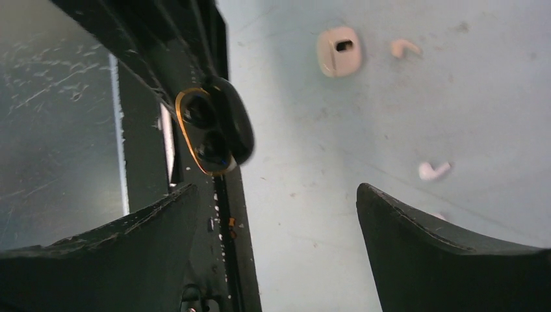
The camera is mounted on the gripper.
- Is the point at (x=425, y=290) farther from the camera than the point at (x=353, y=171), or is it the other way around?
- the point at (x=353, y=171)
- Work out whether the point at (x=505, y=175) or the point at (x=101, y=127) is the more distant one.
- the point at (x=101, y=127)
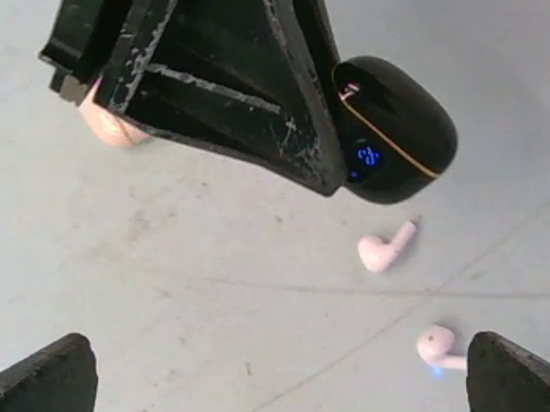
- Is the point at (x=33, y=163) farther from the camera than the point at (x=286, y=365), or is it the other way around?
- the point at (x=33, y=163)
- Work out whether the point at (x=275, y=332) or the point at (x=84, y=65) is the more distant one.
- the point at (x=275, y=332)
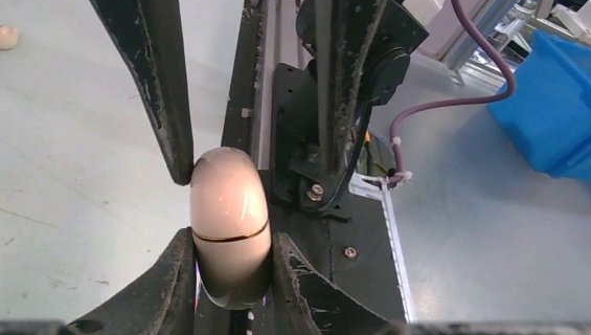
- Is the point at (x=264, y=134) farther from the camera than the point at (x=517, y=177), or is it the other way around?
- the point at (x=517, y=177)
- Work out whether the point at (x=100, y=102) or the point at (x=31, y=294) is the more distant one.
- the point at (x=100, y=102)
